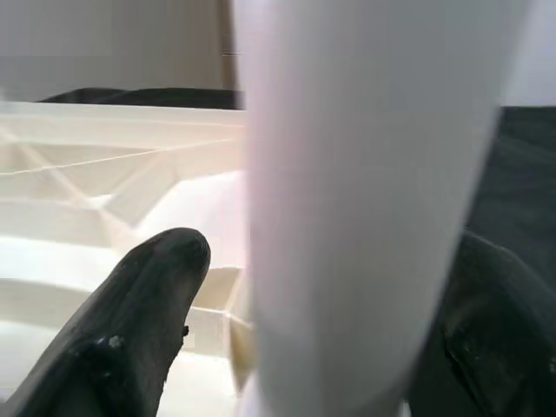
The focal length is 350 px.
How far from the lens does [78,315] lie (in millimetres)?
63

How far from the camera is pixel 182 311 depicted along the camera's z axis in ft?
0.261

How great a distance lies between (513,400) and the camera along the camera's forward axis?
0.060 m

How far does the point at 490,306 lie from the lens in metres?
0.065

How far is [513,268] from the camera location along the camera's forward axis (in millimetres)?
70

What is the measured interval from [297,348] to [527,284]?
1.84 inches

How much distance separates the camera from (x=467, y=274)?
2.62 inches

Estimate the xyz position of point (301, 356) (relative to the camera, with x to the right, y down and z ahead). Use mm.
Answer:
(4, 29, 67)

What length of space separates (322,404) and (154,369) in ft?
0.110

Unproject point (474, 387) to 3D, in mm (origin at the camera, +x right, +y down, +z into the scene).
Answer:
(39, 36, 70)

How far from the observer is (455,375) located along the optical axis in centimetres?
7.6

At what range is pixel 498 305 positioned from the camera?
0.065 metres

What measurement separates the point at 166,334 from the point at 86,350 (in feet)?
0.055

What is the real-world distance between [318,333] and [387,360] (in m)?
0.017

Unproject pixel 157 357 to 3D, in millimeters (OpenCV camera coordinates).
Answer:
(-23, 29, 67)

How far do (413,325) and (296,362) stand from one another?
0.080 ft

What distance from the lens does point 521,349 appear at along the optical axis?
61 millimetres
